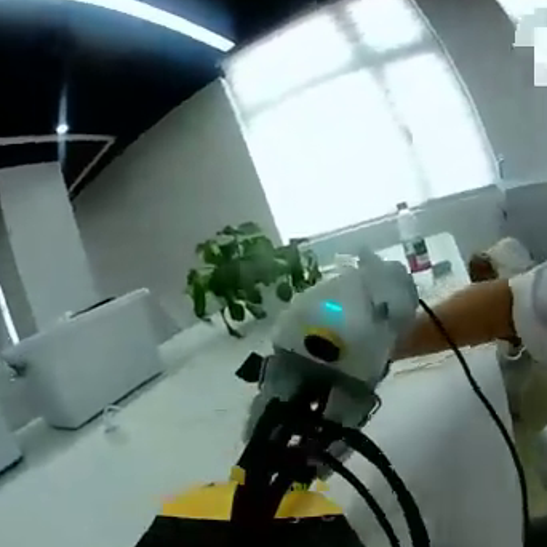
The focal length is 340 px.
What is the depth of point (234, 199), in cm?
281.2
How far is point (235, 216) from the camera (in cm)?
285.9
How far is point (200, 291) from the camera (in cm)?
102.3
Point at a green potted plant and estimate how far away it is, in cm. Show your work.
Position in the image: (245, 267)
Edges: (194, 308), (280, 246)
Span in pixels = sqrt((280 - 194)**2 + (308 - 246)**2) = 106 px
Real span ~ 32.6 cm
Distance = focal length * real span / span in pixels = 340 * 32.6 / 106 = 104.6 cm
